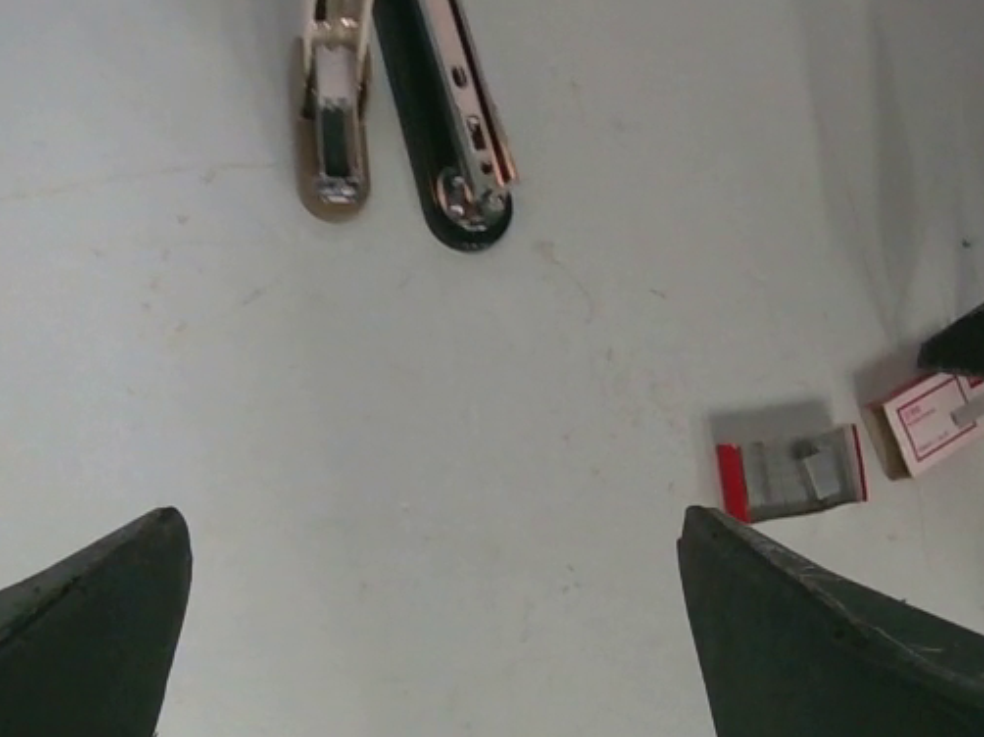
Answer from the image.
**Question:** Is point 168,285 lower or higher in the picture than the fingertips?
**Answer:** higher

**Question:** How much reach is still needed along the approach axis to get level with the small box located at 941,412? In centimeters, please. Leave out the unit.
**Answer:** 18

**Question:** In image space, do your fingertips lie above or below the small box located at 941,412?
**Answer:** below

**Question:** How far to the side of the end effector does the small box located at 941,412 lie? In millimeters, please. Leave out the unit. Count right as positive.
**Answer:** 242

